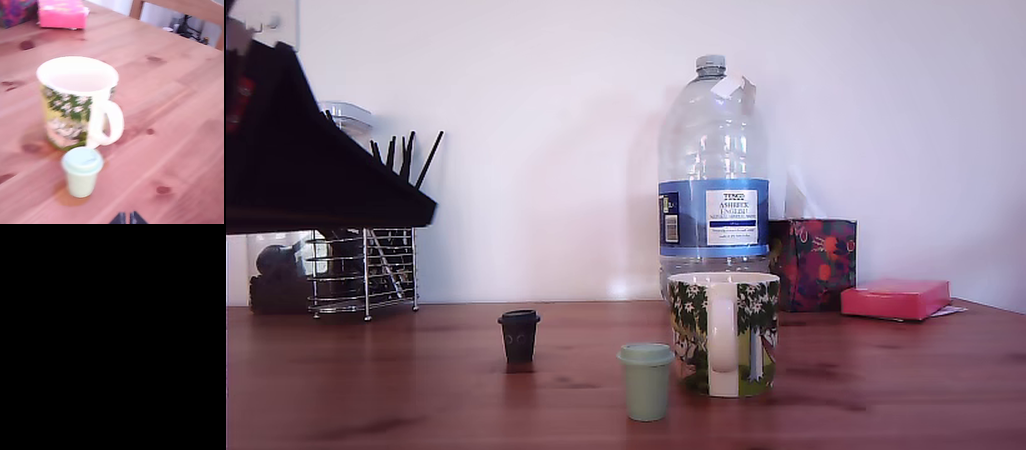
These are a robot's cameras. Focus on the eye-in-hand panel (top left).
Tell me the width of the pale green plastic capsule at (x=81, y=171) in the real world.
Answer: 35 millimeters.
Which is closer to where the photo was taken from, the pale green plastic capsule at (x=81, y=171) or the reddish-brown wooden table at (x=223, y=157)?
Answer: The pale green plastic capsule.
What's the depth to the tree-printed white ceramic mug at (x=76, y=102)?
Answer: 299 millimeters.
